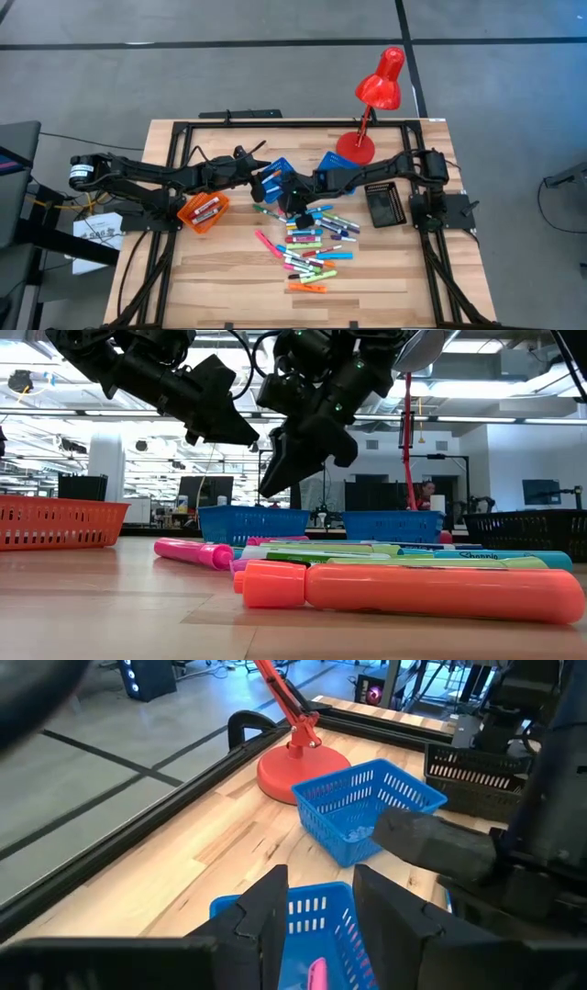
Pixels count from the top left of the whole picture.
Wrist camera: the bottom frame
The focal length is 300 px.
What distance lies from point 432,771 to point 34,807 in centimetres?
212.0

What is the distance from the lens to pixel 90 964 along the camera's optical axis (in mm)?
36

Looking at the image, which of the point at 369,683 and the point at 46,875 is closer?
the point at 46,875

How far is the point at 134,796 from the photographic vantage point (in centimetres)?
179.8

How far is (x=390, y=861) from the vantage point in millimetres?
343

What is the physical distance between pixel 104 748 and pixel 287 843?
2.45 metres

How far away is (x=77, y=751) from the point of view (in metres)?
2.19

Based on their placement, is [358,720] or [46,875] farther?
[358,720]

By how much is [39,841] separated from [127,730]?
133.7cm

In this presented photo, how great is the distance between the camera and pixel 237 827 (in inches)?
14.86

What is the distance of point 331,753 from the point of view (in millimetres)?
479

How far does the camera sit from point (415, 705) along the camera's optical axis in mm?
2631

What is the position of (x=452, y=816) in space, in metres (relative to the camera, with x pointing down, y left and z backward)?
(-0.016, -0.219, -0.412)

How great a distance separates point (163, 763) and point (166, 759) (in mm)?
62

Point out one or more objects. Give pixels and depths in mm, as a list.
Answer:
- pink marker (314, 975): 232 mm

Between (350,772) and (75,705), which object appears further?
(75,705)

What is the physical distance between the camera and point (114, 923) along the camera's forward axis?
0.891ft

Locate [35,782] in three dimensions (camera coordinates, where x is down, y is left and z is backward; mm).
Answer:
(-293, 1670, -1885)
